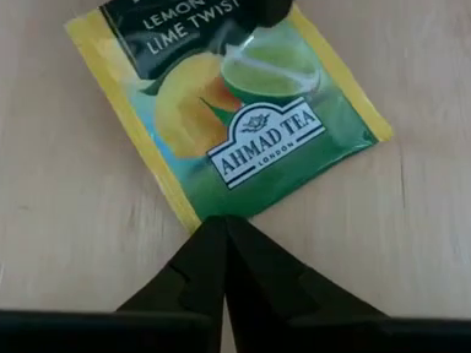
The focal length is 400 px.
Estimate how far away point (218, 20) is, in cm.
11.8
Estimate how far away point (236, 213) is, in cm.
11.0
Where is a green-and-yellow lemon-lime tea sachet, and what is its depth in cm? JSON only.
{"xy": [244, 109], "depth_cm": 11.5}
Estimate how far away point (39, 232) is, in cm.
11.6
